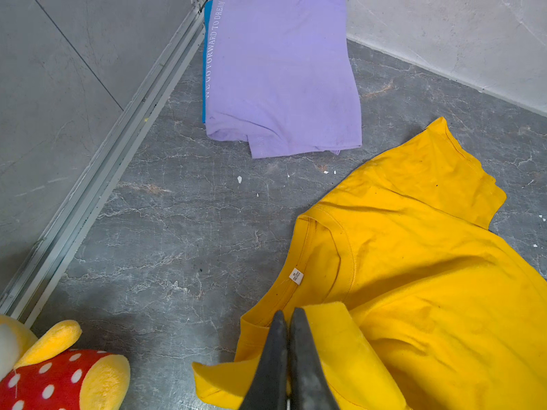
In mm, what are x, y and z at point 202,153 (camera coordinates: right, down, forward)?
(-101, -70, 341)

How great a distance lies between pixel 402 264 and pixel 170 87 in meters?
0.427

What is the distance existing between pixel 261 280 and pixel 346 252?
11.6 cm

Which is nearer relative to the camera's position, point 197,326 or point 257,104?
point 197,326

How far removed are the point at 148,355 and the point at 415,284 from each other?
32.6 centimetres

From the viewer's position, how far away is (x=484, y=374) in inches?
10.53

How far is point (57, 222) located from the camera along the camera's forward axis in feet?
1.117

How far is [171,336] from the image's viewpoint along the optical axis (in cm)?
27.8

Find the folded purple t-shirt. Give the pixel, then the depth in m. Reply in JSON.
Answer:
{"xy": [281, 77], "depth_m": 0.332}

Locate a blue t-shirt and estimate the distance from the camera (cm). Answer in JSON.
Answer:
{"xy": [209, 71], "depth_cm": 32.1}

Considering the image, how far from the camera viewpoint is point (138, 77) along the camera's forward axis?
1.310 ft

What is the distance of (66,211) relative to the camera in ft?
1.127

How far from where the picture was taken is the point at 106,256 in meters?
0.298

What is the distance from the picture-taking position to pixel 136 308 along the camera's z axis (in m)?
0.284

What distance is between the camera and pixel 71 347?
27.1cm

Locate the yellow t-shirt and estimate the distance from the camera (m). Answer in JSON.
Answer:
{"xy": [442, 284], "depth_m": 0.288}

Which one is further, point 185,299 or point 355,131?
point 355,131

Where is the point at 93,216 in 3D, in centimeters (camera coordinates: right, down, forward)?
(-22.7, 1.3, 31.1)

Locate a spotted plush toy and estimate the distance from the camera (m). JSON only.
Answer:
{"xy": [51, 368], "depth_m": 0.224}

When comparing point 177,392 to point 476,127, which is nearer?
point 177,392

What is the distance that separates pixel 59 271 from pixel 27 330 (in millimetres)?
62
